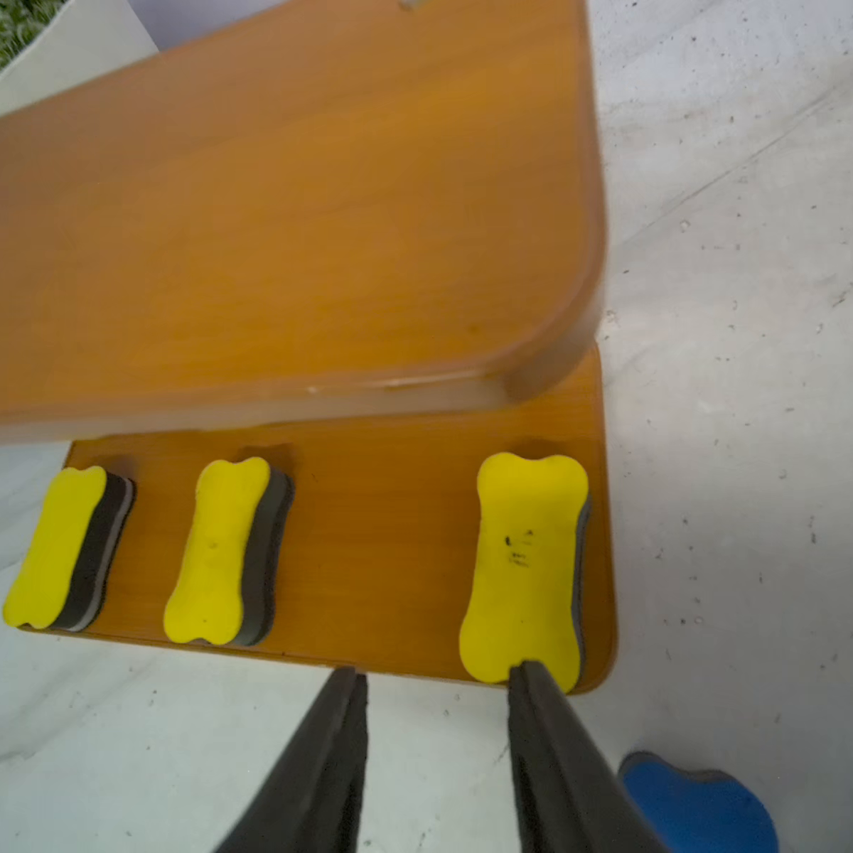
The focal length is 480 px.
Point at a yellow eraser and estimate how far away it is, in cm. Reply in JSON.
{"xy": [523, 620], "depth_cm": 15.1}
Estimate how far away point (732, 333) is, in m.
0.196
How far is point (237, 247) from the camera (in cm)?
8.2
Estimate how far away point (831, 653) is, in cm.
14.8
